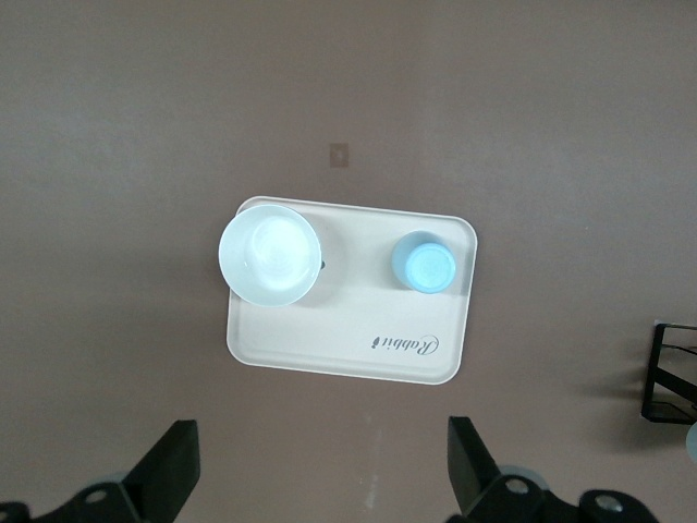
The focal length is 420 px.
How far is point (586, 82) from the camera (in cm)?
50.9
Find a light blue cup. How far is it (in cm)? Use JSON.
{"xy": [425, 266], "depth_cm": 45.0}
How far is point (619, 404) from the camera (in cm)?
55.9
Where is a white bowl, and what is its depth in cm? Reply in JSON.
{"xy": [269, 253], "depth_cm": 52.4}
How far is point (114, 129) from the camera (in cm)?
52.6
